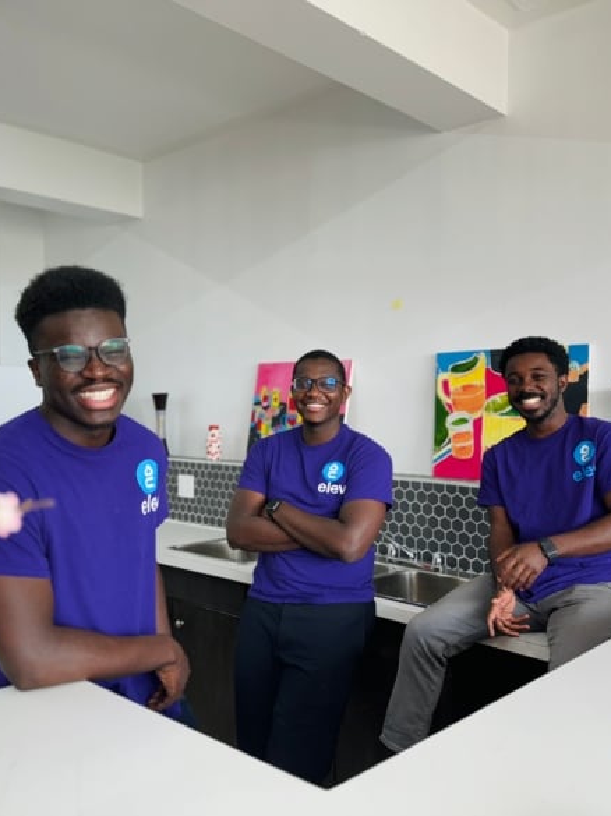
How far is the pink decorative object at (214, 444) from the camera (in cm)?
363.1
